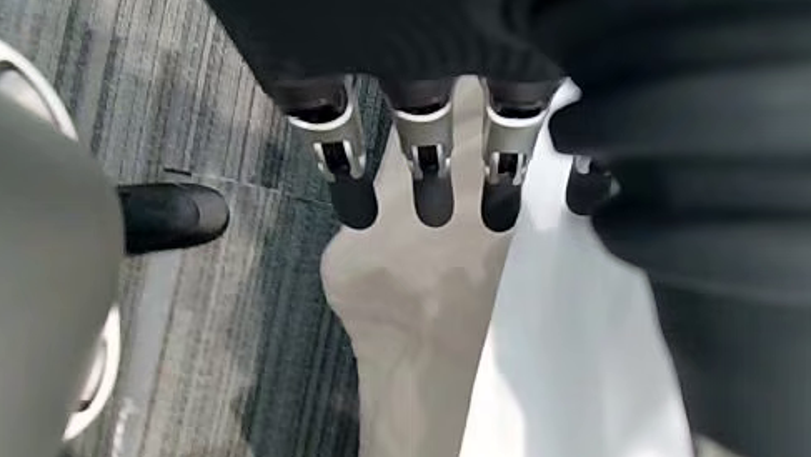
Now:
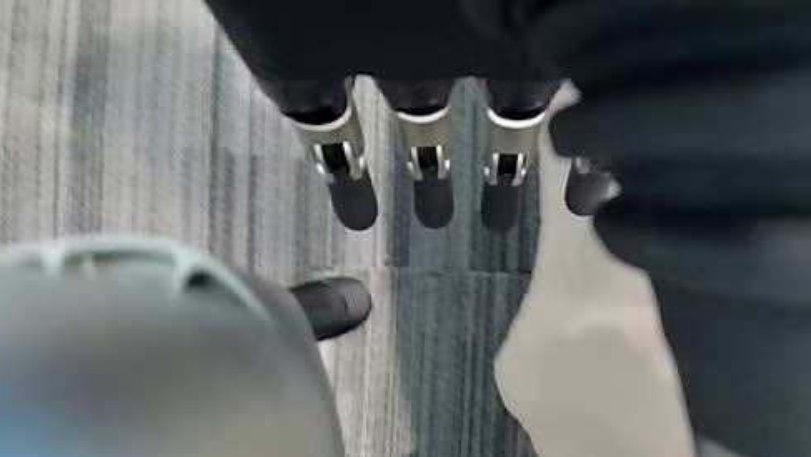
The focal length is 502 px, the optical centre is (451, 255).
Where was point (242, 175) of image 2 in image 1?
[98, 55]
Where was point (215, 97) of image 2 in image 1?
out of view
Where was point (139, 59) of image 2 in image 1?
out of view
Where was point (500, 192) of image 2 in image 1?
on the gripper
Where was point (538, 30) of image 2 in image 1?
on the gripper
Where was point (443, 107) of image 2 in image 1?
on the gripper
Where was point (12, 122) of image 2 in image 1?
out of view
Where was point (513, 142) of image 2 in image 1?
on the gripper
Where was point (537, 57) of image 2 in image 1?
on the gripper
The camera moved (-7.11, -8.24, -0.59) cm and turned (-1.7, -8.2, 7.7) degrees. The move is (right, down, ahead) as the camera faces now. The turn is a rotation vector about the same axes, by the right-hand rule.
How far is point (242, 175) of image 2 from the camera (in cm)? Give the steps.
Same point in image 1: (98, 55)
Lens distortion: small
Corrected for the turn = (98, 55) rotated by (1.7, 8.2, -7.7) degrees = (171, 97)
Parallax in y = 97 - 175 = -78 px
Pixels from centre = 97 - 255 = -158 px
Depth = (focal length * move down - pixels from centre * move ahead) / parallax = (502 * (-8.24) - (-158) * (-0.59)) / (-78) = (-4136.48 - 93.22) / (-78) = -4229.7 / (-78) = 54.2 cm
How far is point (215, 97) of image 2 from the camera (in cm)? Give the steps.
Same point in image 1: out of view, so can't triangulate
Depth by eye: about 53.7 cm
